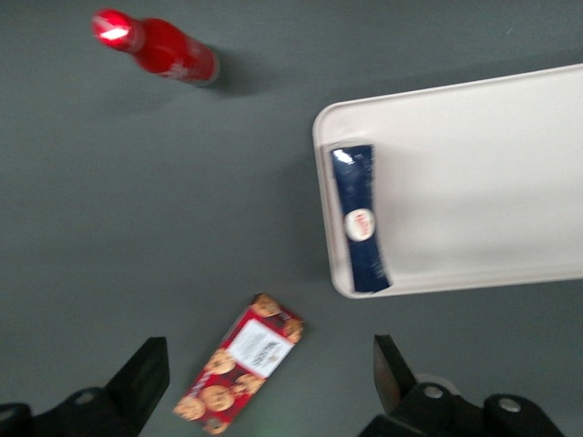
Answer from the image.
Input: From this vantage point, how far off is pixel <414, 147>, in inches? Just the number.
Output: 17
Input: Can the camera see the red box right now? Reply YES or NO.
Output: YES
